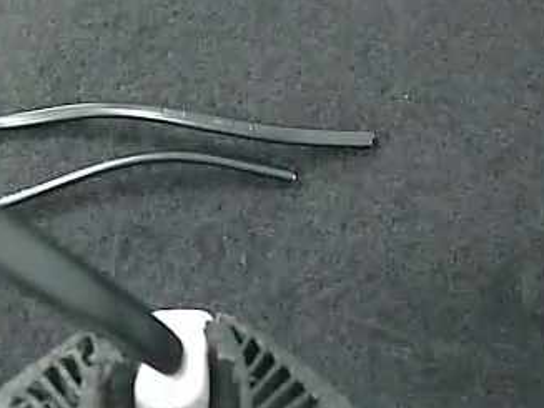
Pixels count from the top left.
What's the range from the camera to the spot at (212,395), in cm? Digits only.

12.0

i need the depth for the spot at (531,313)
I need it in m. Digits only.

0.193

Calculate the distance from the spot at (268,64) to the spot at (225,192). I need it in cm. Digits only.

4.2

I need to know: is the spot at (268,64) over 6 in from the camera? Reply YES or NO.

YES

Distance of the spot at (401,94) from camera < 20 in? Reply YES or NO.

YES

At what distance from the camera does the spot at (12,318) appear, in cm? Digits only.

21.1

